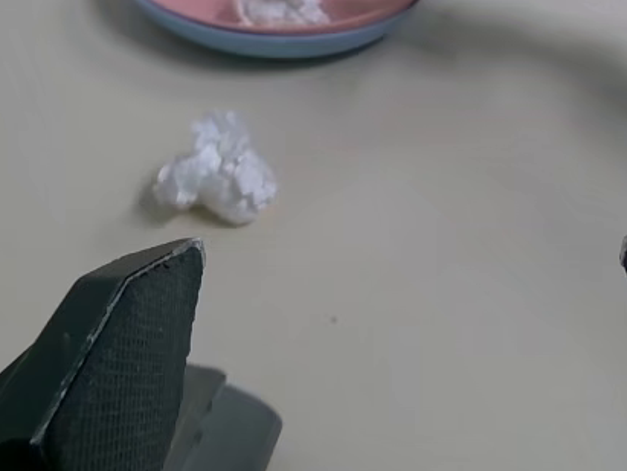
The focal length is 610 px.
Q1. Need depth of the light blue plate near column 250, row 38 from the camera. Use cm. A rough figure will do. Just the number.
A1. 32

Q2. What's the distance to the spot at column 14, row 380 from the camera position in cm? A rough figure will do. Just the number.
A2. 7

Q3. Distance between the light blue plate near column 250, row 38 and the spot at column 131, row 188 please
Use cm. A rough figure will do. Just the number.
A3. 10

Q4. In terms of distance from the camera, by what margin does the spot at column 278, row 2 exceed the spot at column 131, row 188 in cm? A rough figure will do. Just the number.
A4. 7

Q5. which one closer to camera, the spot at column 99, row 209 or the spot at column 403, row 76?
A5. spot at column 99, row 209

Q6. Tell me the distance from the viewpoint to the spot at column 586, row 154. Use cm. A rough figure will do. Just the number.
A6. 30

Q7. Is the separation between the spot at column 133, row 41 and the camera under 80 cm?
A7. Yes

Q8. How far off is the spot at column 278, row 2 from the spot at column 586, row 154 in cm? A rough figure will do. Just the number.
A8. 19

